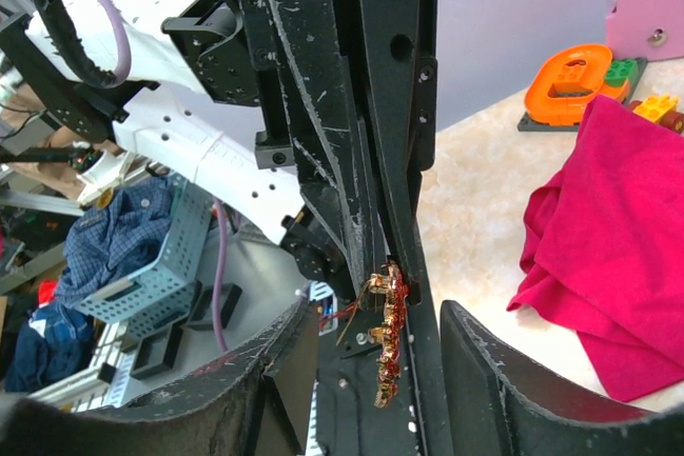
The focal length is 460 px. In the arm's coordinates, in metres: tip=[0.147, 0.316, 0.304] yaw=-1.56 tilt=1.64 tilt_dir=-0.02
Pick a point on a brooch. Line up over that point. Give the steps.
Brooch: at (388, 338)
Where the gripper would land: (376, 309)
Offset right in the picture ≈ 0.008 m
Offset up in the picture ≈ -0.017 m
Picture right, in the arm's axes = (cos(yaw), sin(yaw)) = (cos(-1.56), sin(-1.56)) = (0.011, -1.000)
Picture up, in the arm's axes = (-sin(yaw), cos(yaw)) = (1.000, 0.011)
Move = offset right × picture right + offset up × picture up = 0.008 × (0.011, -1.000) + (-0.017) × (1.000, 0.011) = (-0.017, -0.008) m
Target = tip + move = (0.147, 0.316) + (-0.017, -0.008) = (0.130, 0.308) m
Length of the move = √((-0.017)² + (-0.008)²) = 0.019 m
Lined up already (within 0.02 m)? 0.019 < 0.02, so yes
